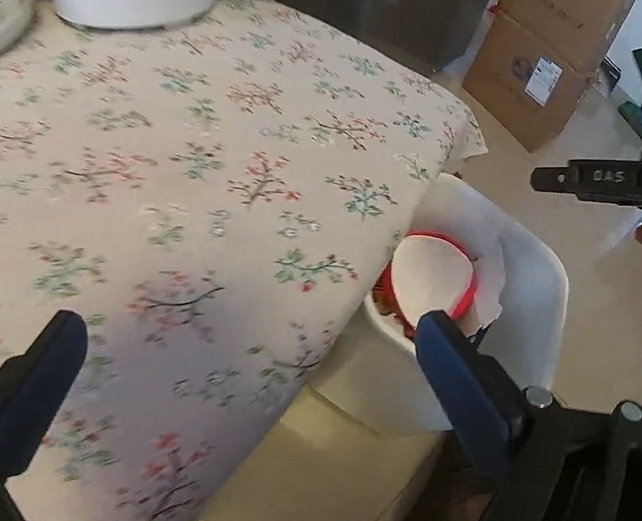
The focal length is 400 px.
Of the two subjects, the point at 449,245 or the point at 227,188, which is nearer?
the point at 227,188

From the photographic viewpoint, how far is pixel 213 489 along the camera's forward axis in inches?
7.07

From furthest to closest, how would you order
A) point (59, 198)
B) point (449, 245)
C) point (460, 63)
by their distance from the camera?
point (460, 63), point (449, 245), point (59, 198)

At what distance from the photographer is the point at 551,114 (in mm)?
957

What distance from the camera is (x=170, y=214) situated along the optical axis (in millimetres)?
245

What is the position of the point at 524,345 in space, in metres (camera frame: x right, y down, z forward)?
(0.242, 0.105, 0.415)

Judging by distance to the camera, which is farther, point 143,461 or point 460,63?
point 460,63

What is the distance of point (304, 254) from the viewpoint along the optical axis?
0.259 m

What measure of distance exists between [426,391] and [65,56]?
0.485 meters

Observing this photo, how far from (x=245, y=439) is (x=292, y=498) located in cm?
33.5

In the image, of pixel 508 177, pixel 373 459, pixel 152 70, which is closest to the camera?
pixel 152 70

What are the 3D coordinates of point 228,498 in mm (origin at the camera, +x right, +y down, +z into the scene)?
(-99, 305, 422)

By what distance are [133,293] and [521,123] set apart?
3.907ft

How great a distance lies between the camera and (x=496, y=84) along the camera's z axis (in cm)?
105.1

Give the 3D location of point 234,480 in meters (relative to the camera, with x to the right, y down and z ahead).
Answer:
(-0.095, 0.284, 0.437)

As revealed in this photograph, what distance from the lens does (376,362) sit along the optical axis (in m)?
0.357

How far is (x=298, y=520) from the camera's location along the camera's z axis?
0.434m

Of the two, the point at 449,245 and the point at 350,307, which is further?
the point at 449,245

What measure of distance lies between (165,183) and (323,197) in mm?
115

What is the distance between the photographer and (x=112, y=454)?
161 millimetres

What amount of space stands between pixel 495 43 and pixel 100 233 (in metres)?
1.199

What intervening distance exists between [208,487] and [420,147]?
1.078 feet

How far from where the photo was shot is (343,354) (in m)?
0.393
